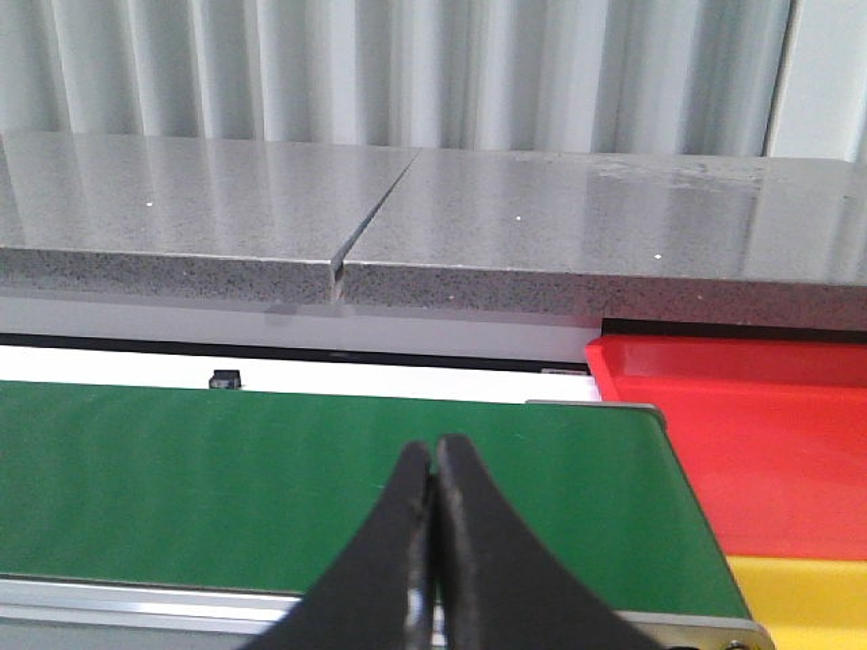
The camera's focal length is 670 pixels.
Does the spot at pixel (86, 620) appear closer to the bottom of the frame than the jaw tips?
yes
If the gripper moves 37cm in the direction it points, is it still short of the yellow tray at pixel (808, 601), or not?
no
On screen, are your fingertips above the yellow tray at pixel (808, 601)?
yes
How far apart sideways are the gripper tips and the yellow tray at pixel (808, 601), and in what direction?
7.0in to the right
